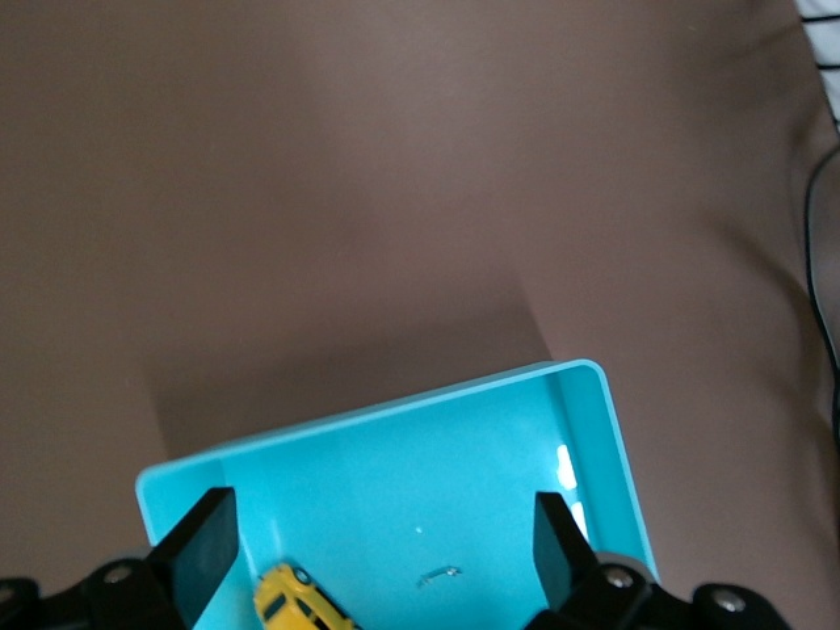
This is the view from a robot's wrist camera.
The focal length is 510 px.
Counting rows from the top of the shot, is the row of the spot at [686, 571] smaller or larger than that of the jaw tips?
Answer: The row number is larger for the spot at [686, 571].
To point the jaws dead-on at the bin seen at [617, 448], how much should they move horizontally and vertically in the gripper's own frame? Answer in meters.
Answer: It's 0.143 meters to the right and 0.049 meters down.
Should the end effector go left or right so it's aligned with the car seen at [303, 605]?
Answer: Left, that's it.
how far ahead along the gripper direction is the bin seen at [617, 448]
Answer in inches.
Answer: 6.7 inches or so.
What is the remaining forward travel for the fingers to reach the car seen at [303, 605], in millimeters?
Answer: It's 225 millimeters.
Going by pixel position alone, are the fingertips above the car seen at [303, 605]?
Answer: Yes.
